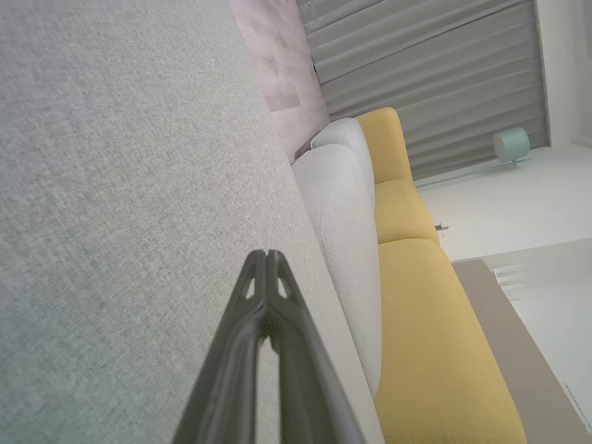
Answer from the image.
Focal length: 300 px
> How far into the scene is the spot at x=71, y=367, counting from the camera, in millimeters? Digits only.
98
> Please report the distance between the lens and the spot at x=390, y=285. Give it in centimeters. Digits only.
137.3
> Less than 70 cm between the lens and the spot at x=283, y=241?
yep
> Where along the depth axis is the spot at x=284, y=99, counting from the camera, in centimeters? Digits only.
188.9
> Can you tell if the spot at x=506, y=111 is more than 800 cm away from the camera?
nope
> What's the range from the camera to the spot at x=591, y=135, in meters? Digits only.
3.173
